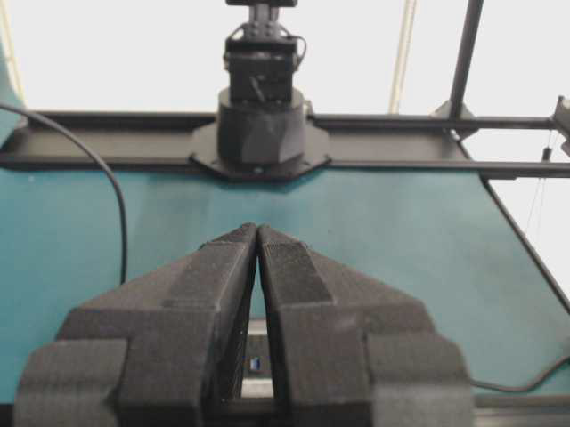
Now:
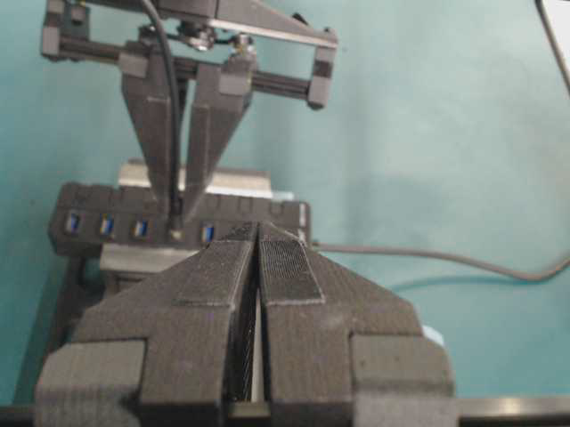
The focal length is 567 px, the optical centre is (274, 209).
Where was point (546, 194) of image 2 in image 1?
[516, 320]
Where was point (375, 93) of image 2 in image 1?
[355, 259]
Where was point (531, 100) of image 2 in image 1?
[489, 250]
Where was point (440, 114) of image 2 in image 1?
[412, 268]
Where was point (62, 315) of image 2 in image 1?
out of view
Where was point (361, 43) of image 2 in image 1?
[339, 223]
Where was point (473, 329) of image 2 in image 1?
out of view
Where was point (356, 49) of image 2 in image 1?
[336, 228]
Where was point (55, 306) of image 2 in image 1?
out of view
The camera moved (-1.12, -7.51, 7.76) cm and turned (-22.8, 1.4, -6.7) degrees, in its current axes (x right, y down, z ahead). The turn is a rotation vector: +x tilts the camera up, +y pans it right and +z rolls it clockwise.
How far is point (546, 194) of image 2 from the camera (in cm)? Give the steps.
Same point in image 1: (516, 320)
Lens distortion: small
Corrected for the turn = (516, 320) rotated by (22.8, -1.4, 6.7) degrees = (497, 118)
Shift in y = 118 - 194 = -76 px
Pixels from centre = 118 - 209 = -91 px
Depth = (focal length * move down - pixels from centre * move ahead) / shift = (567 * (-7.51) - (-91) * 7.76) / (-76) = (-4258.17 - (-706.16)) / (-76) = -3552.01 / (-76) = 46.7 cm
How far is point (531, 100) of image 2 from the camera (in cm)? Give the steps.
Same point in image 1: (489, 250)
Lens distortion: small
Corrected for the turn = (489, 250) rotated by (22.8, -1.4, 6.7) degrees = (489, 45)
Shift in y = 45 - 100 = -55 px
Pixels from centre = 45 - 209 = -164 px
Depth = (focal length * move down - pixels from centre * move ahead) / shift = (567 * (-7.51) - (-164) * 7.76) / (-55) = (-4258.17 - (-1272.64)) / (-55) = -2985.53 / (-55) = 54.3 cm
